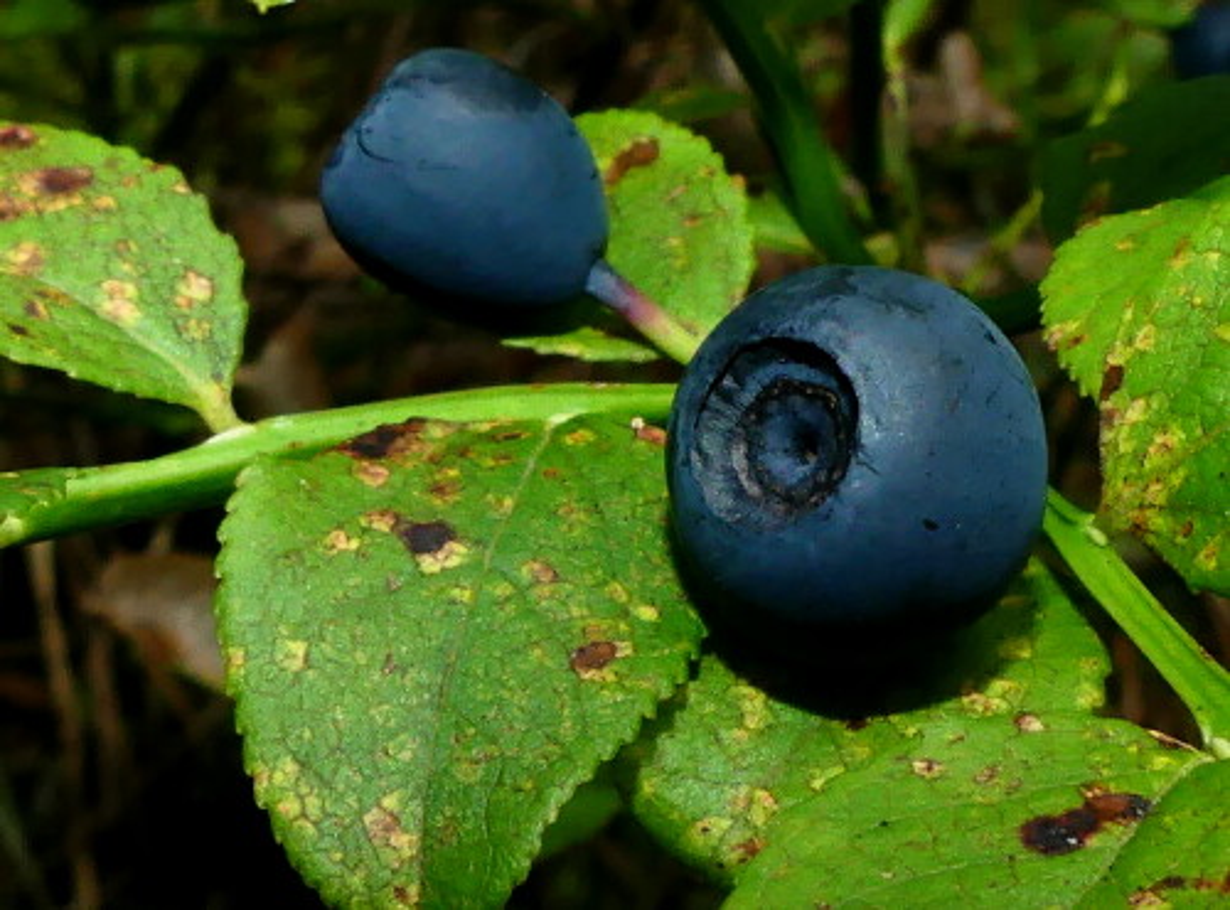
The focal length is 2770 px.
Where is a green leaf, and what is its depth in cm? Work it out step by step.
Pixel: (810, 751)
Edge pixels: (633, 810), (1095, 638)
Size in pixels = √((1095 − 633)² + (810 − 638)²) = 493 px
Real size ≈ 1.1 cm
Depth = focal length × real size / size in pixels = 2770 × 1.1 / 493 = 6.2 cm
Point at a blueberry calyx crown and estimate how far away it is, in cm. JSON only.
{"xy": [776, 431], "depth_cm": 5.6}
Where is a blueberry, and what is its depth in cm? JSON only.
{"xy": [854, 463], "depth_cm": 5.3}
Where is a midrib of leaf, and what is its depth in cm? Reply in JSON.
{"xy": [463, 638], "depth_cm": 5.8}
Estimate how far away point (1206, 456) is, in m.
0.060
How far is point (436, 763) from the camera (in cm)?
5.7
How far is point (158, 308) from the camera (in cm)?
6.7
